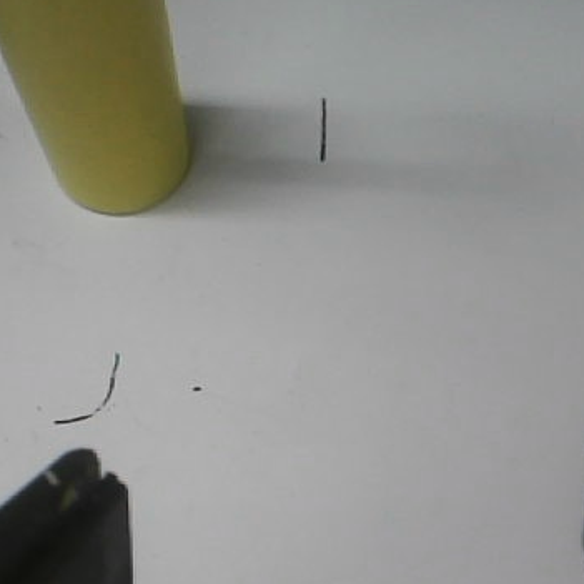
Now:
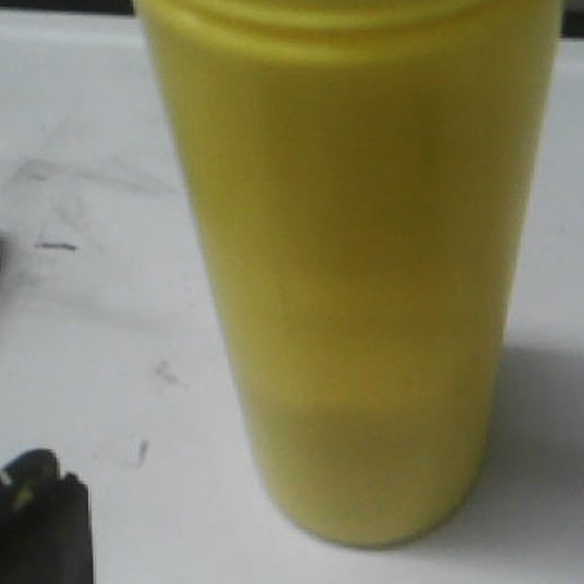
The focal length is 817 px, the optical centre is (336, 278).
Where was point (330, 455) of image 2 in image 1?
[91, 160]
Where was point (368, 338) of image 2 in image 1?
[95, 93]
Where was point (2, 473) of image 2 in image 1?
on the gripper
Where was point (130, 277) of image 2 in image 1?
out of view
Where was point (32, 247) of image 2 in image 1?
out of view
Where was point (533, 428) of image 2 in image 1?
[218, 150]
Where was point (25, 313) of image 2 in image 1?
out of view
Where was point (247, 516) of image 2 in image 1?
[55, 207]
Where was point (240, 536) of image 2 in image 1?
[52, 217]
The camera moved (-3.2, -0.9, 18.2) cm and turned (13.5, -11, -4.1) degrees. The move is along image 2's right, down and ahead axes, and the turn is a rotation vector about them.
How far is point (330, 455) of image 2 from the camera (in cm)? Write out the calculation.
In image 1: (91, 160)
Lens distortion: small
With the camera's turn undone = (91, 160) rotated by (-13.5, 11, 4.1) degrees = (258, 344)
Disparity in y = 344 − 455 = -111 px
Pixels from centre = 344 − 278 = 66 px
Depth = (focal length × move down − pixels from centre × move ahead) ÷ disparity = (817 × (-0.9) − 66 × 18.2) ÷ (-111) = (-735.3 − 1201.2) ÷ (-111) = -1936.5 ÷ (-111) = 17.4 cm
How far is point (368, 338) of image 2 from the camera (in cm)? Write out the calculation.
In image 1: (95, 93)
Lens distortion: small
With the camera's turn undone = (95, 93) rotated by (-13.5, 11, 4.1) degrees = (269, 282)
Disparity in x = 269 − 368 = -99 px
Pixels from centre = 269 − 336 = -67 px
Depth = (focal length × move right − pixels from centre × move ahead) ÷ disparity = (817 × (-3.2) − (-67) × 18.2) ÷ (-99) = (-2614.4 − (-1219.4)) ÷ (-99) = -1395 ÷ (-99) = 14.1 cm
